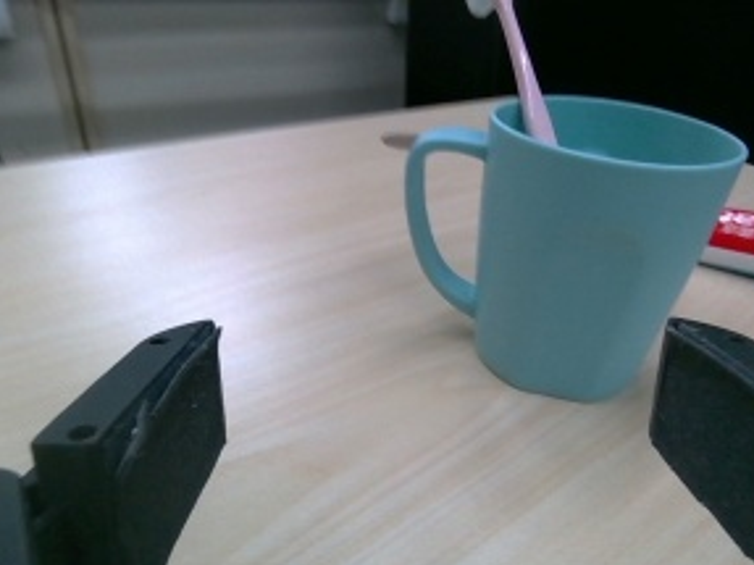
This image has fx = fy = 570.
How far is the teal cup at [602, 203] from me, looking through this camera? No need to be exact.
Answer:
18 centimeters
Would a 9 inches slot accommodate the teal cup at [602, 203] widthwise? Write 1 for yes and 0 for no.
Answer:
1
